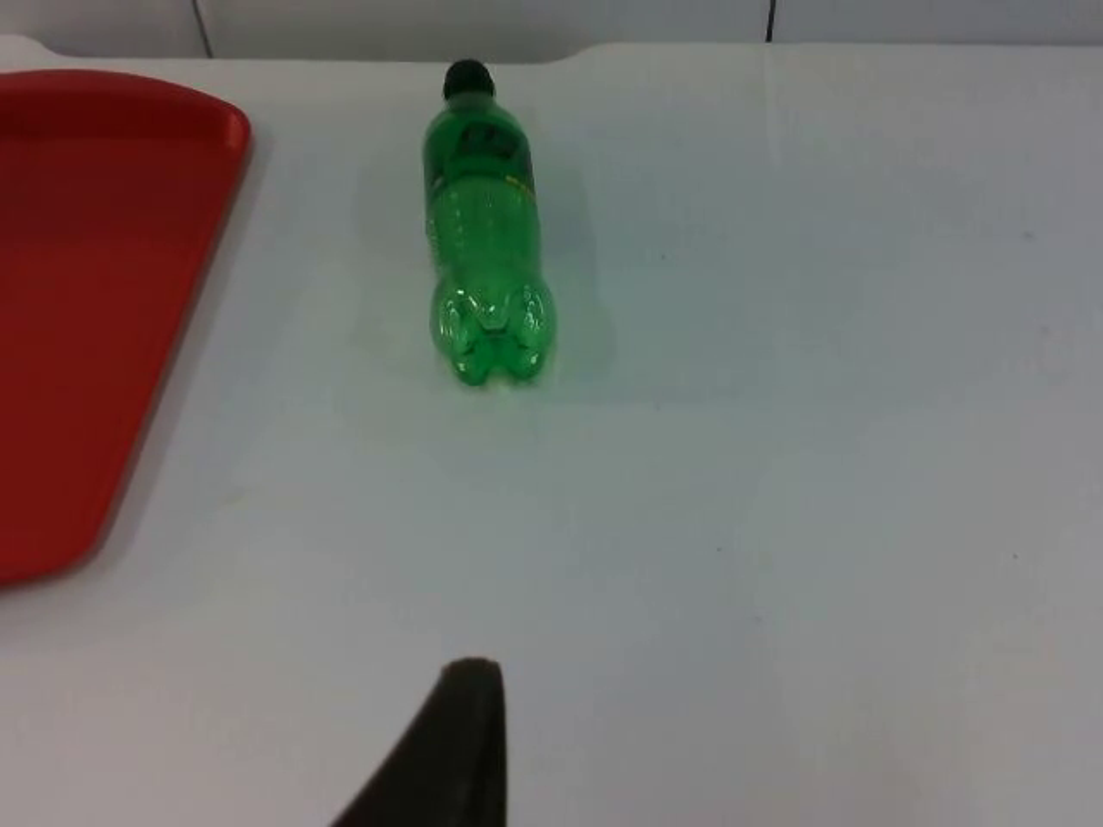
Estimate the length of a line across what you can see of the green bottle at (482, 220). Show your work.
Actual size ≈ 5.8 cm
Endpoints: (426, 225), (536, 217)
Size in the image = sqrt((536 - 426)^2 + (225 - 217)^2) = 110 px
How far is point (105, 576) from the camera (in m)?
0.462
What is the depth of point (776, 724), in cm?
40.5
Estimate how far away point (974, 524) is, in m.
0.461
